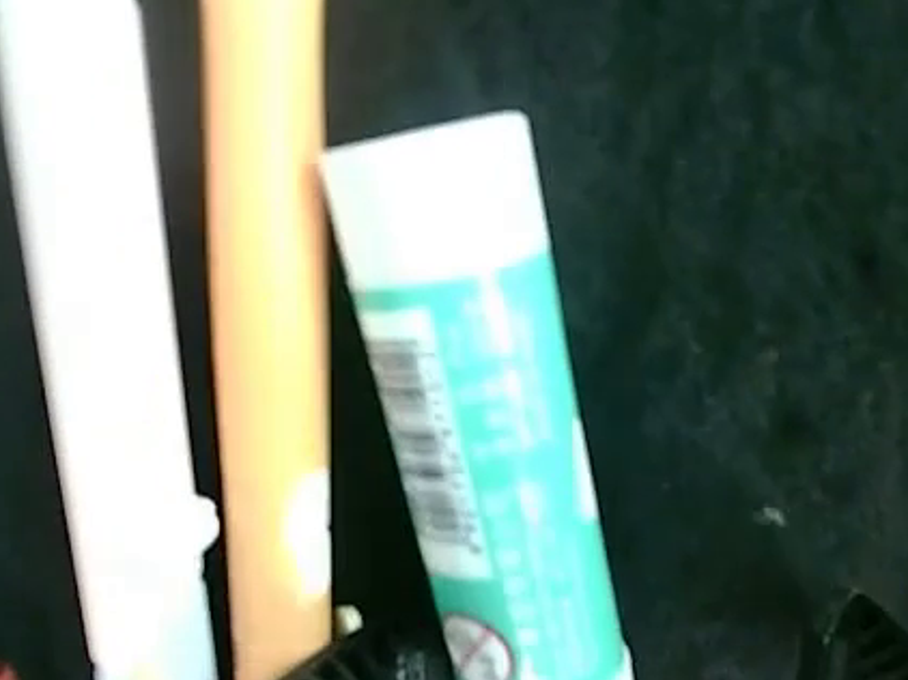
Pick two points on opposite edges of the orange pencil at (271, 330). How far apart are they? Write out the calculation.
Real size: about 1.3 cm
Edge pixels: (211, 331), (327, 330)
Size in pixels = sqrt((327 - 211)^2 + (331 - 330)^2) = 116 px
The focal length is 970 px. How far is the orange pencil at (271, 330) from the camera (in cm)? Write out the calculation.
Depth = focal length * real size / size in pixels = 970 * 1.3 / 116 = 10.9 cm
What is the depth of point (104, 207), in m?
0.107
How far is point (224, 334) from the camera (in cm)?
11.4
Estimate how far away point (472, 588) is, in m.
0.116
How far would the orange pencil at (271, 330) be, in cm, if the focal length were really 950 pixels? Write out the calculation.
Depth = focal length * real size / size in pixels = 950 * 1.3 / 116 = 10.6 cm
